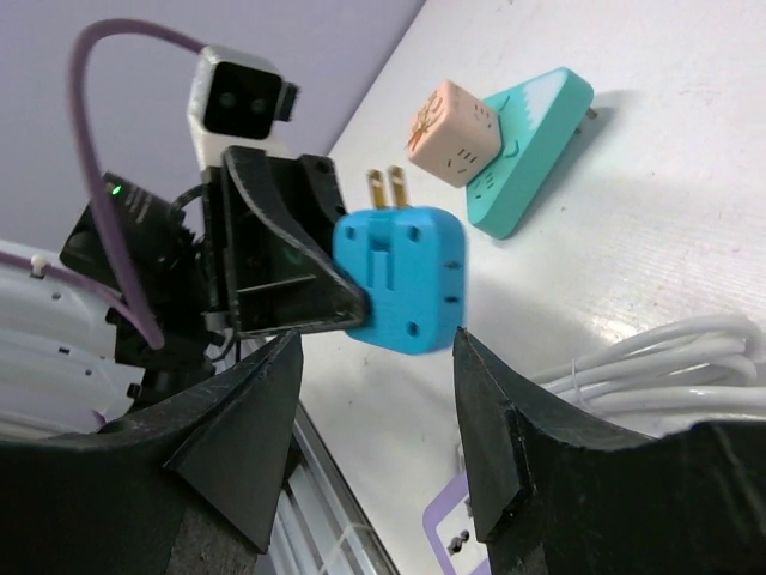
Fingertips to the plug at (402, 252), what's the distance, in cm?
4.7 cm from the fingertips.
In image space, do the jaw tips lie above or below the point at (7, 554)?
In the picture, the jaw tips are above the point at (7, 554).
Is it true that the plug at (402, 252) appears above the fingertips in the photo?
Yes.
